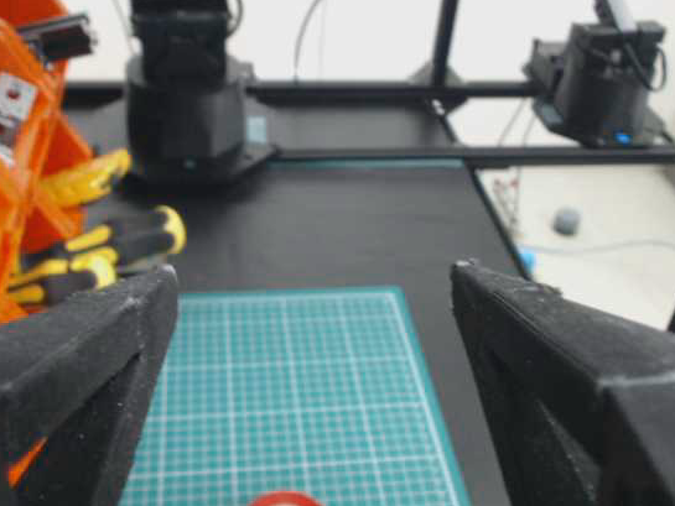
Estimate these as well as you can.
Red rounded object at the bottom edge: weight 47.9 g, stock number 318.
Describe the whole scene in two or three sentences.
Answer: Two dark gripper fingers reach in from the left and right over a black work surface with a teal gridded cutting mat, and part of a red rounded object shows at the bottom. On the left is an orange container with yellow and black handles by it. Black robot-like equipment and a dark frame stand at the back, with a pale floor beyond.
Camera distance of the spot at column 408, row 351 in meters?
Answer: 0.653 meters
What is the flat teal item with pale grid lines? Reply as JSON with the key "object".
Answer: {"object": "cutting mat"}
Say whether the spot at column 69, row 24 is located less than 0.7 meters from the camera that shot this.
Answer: Yes
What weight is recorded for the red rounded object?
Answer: Its recorded weight is 47.9 g.
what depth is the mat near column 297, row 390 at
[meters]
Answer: 0.609 meters
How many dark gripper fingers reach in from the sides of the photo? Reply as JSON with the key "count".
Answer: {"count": 2}
